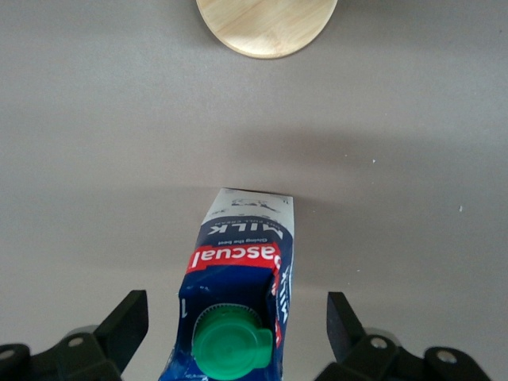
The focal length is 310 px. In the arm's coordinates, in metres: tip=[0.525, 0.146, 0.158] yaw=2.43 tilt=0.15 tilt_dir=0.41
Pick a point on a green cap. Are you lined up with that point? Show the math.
Green cap: at (232, 345)
Spot straight below the gripper: (237, 310)
Offset right in the image ≈ 0.002 m
Offset up in the image ≈ 0.006 m (as if seen from straight overhead; perspective puts the point's pixel below the landing spot)
Image right, in the arm's axes = (cos(yaw), sin(yaw)) = (cos(2.43), sin(2.43)) = (-0.757, 0.653)
Image up, in the arm's axes = (-sin(yaw), cos(yaw)) = (-0.653, -0.757)
Move = offset right * image right + offset up * image up = 0.002 * (-0.757, 0.653) + 0.006 * (-0.653, -0.757) = (-0.005, -0.003) m
New position = tip + move = (0.525, 0.146) + (-0.005, -0.003) = (0.520, 0.143) m
Distance to move = sqrt((-0.005)^2 + (-0.003)^2) = 0.006 m
Lined up (within 0.02 m)? 0.006 < 0.02, so yes
